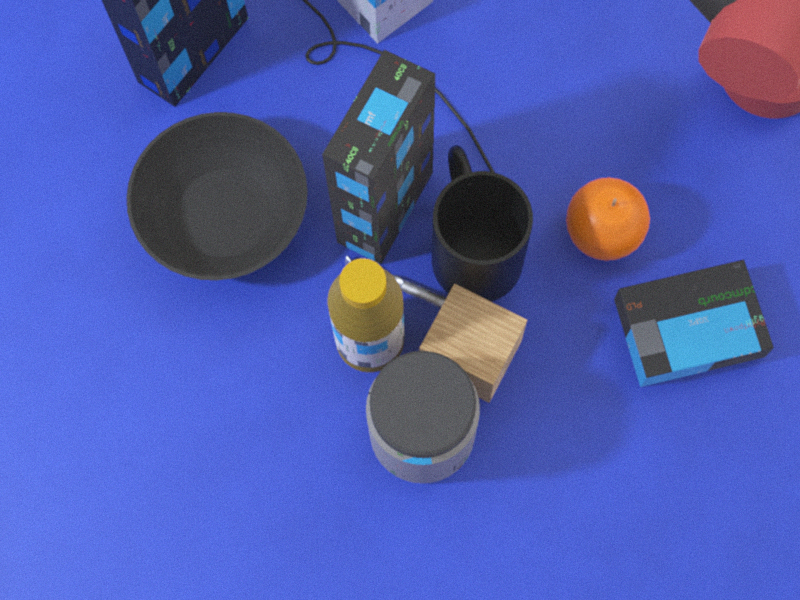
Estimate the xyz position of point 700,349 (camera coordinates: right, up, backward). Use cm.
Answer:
(21.5, -3.5, -94.2)

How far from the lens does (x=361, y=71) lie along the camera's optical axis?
1043 mm

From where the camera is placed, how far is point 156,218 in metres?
0.990

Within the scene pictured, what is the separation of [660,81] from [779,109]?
9.4 cm

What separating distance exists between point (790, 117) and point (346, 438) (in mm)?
426

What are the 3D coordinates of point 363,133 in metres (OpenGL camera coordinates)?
(-0.023, 0.107, -0.845)

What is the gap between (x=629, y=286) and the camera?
958mm

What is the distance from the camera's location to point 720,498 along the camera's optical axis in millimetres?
938

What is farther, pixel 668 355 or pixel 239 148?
pixel 239 148

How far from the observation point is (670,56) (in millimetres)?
1044

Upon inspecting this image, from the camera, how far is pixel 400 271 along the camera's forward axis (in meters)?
0.993

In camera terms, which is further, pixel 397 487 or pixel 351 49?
pixel 351 49

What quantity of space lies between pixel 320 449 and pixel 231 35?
34.1cm

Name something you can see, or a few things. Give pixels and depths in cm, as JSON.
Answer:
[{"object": "box", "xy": [381, 156], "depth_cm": 84.0}, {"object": "mug", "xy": [479, 230], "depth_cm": 99.7}]

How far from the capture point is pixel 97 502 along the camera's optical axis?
0.943 meters

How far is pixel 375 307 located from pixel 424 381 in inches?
2.30

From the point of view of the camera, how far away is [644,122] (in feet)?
3.369

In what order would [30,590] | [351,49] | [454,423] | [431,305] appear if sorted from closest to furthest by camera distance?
[454,423] → [30,590] → [431,305] → [351,49]
